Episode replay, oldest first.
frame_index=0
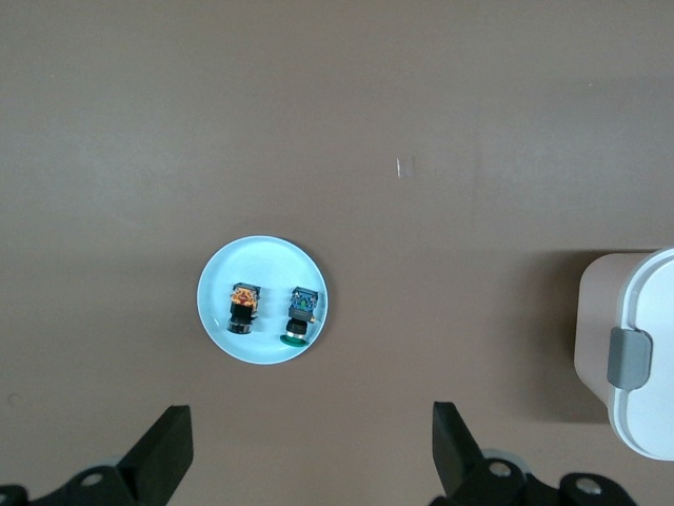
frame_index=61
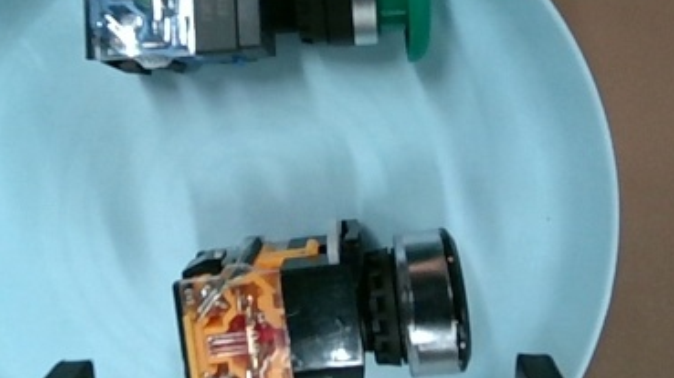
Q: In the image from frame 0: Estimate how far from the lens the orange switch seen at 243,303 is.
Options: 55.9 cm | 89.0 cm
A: 55.9 cm
